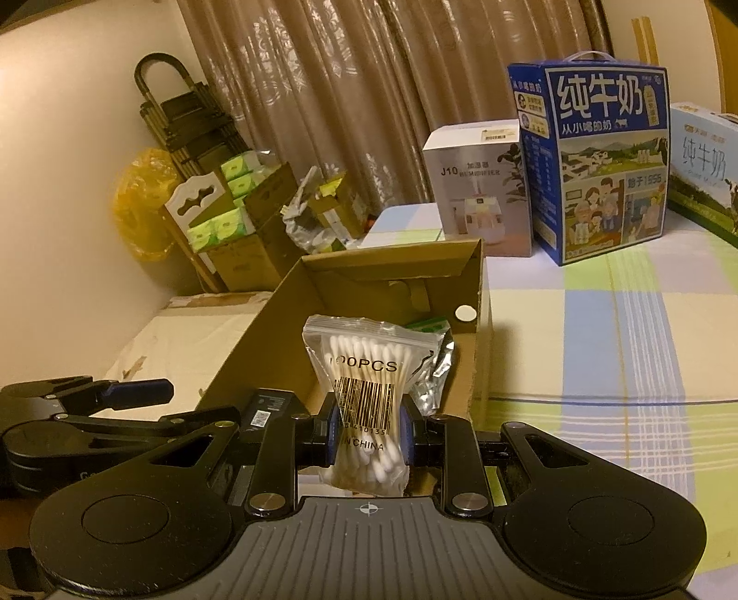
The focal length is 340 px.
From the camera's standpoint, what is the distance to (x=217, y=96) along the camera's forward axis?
4.971 ft

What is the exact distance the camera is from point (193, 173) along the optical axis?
4.614 ft

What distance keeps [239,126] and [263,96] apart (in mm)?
264

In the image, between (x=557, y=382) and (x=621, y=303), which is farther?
(x=621, y=303)

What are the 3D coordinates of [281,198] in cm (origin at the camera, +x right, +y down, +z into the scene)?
(-32.2, -45.3, 120.4)

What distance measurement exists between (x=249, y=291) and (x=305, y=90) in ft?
3.24

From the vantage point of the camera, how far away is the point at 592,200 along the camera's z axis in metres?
0.37

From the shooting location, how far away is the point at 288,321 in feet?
1.24

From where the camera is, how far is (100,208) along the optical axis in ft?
3.65

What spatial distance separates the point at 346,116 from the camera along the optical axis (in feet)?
4.55

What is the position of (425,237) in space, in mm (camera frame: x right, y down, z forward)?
(102, -146, 594)

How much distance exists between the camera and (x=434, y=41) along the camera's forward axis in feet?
3.40

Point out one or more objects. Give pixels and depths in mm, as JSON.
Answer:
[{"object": "open cardboard box", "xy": [258, 333], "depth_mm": 333}]

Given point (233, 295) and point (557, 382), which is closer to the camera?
point (557, 382)

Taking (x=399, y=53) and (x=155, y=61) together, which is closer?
(x=399, y=53)

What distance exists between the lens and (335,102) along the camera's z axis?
1.36 m

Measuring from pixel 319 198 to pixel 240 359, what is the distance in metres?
0.88

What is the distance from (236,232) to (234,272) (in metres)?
0.21
